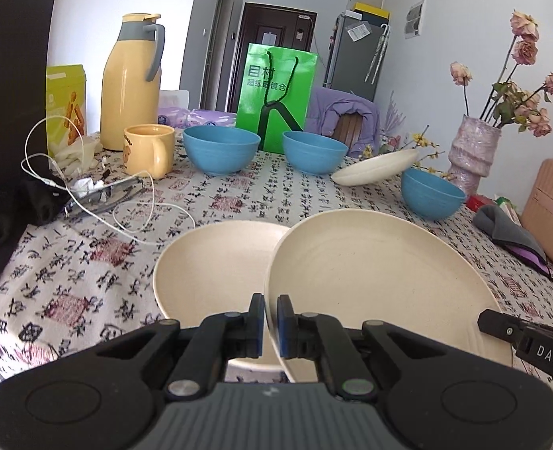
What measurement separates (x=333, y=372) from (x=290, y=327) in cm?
3.8

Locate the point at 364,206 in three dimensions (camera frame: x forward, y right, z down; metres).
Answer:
(0.534, 0.162, -0.035)

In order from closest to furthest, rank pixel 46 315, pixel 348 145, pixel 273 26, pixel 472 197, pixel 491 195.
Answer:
pixel 46 315
pixel 472 197
pixel 491 195
pixel 348 145
pixel 273 26

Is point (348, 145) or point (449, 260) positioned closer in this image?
point (449, 260)

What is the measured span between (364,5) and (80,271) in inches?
142.00

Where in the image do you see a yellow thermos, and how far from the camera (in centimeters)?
(132, 82), 51.4 centimeters

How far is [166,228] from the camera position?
0.35 meters

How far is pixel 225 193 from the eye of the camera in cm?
47.1

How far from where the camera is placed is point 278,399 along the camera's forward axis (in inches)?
2.15

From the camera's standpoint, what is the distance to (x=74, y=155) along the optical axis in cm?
45.4

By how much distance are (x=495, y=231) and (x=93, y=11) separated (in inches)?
146.08

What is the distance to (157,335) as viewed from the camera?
0.08 metres

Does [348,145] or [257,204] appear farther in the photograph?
[348,145]

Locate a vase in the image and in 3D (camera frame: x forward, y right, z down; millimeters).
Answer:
(473, 150), at (653, 527, -201)

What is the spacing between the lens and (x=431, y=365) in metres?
0.06

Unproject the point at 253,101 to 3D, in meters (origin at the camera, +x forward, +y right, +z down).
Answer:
(0.686, -0.057, -0.303)

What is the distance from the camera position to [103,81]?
514mm

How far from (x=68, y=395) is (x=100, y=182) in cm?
39.3

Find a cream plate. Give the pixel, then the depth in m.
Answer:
(387, 281), 0.218 m

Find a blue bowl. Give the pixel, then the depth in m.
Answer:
(431, 193), 0.490 m

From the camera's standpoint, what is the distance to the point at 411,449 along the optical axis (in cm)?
3.8

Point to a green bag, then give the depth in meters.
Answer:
(276, 98), 0.679 meters
